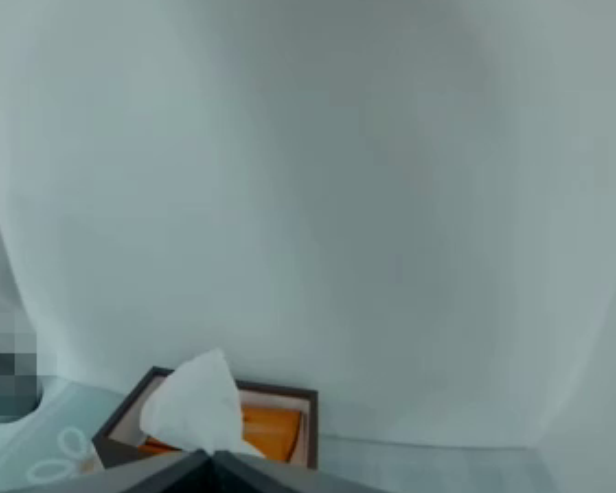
Prompt: What's the z-distance of point (269, 284) from the camera in centimeters? No need to be exact. Say it as you would aloud.
Response: Twenty-eight centimetres

Prompt: What's the z-distance of point (350, 70) from the camera in centimeters? No need to be exact. Say it as you would aloud.
Response: Twenty-five centimetres

Prompt: What's the z-distance of point (89, 146) from the camera in centimeters? No need to be exact. Say it as you would aloud.
Response: Twenty-five centimetres

Prompt: What's the z-distance of point (56, 449) from the camera in centimeters? No need to be exact. Say it as you would aloud.
Response: Eighteen centimetres

Prompt: What's the z-distance of point (317, 201) from the camera in centimeters? No need to be exact. Say it as you would aloud.
Response: Twenty-seven centimetres

